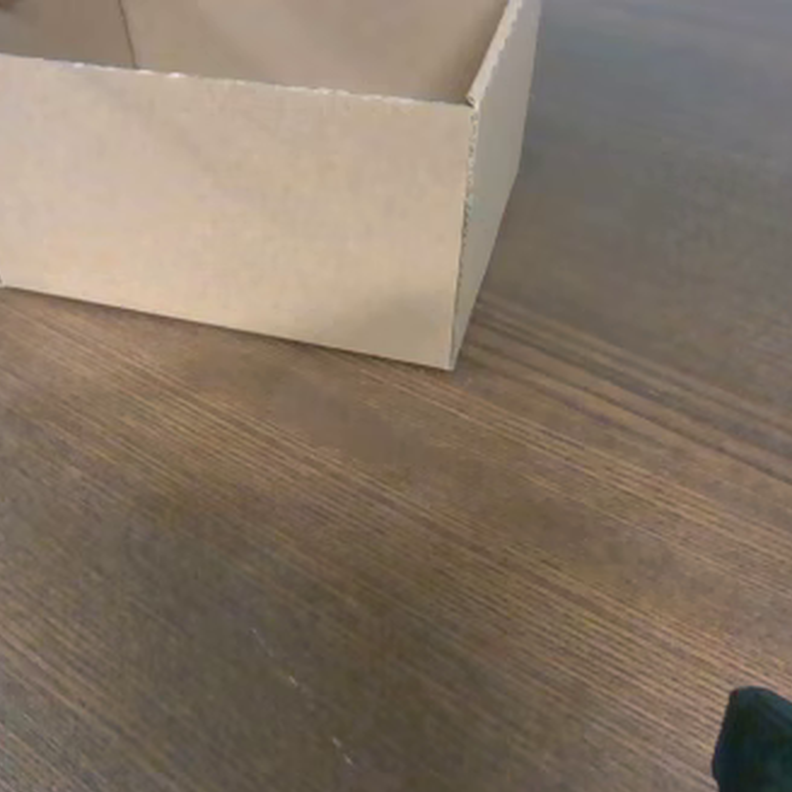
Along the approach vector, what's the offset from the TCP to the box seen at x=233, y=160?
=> Looks like 17.9 cm.
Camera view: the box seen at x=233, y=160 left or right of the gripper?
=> For the box seen at x=233, y=160, it's left.
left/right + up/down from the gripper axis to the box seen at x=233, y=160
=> Go 3.5 cm to the left and 4.8 cm up.
